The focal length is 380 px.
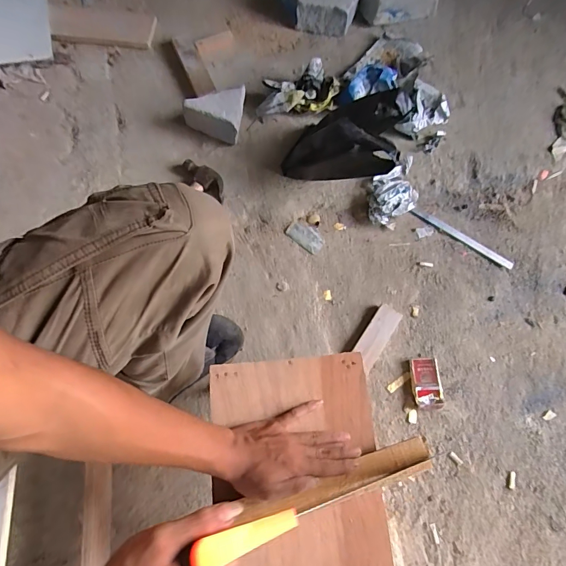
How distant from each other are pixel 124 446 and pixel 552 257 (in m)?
0.972

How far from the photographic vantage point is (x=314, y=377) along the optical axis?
54.4cm

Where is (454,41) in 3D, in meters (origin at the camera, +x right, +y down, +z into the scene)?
(0.489, -0.687, 1.076)

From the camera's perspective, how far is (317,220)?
2.870 feet

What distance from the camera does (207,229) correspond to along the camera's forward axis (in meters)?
0.346

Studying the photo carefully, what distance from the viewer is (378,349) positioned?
77.2cm

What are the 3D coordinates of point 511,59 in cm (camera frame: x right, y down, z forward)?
(65.8, -64.4, 108.8)

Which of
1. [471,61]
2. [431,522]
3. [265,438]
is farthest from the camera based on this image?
[471,61]

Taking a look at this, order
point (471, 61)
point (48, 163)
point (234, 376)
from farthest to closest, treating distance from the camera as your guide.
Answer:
point (471, 61) > point (48, 163) > point (234, 376)

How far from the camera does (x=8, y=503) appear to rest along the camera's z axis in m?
0.429

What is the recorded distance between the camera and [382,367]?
2.549 feet

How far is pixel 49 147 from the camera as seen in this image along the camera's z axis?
85.5 centimetres

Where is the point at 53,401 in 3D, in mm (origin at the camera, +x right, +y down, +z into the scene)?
(-169, 88, 279)

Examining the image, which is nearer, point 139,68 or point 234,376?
point 234,376

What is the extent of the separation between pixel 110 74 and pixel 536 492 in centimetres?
132.9

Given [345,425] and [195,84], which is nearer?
[345,425]

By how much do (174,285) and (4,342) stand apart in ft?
0.438

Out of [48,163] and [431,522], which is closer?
[431,522]

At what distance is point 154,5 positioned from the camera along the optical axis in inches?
41.52

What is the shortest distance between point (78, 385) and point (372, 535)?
1.330 ft

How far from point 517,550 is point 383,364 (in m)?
0.395

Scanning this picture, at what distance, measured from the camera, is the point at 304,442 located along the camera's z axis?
0.494 metres

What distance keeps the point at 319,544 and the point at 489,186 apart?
87.1 centimetres
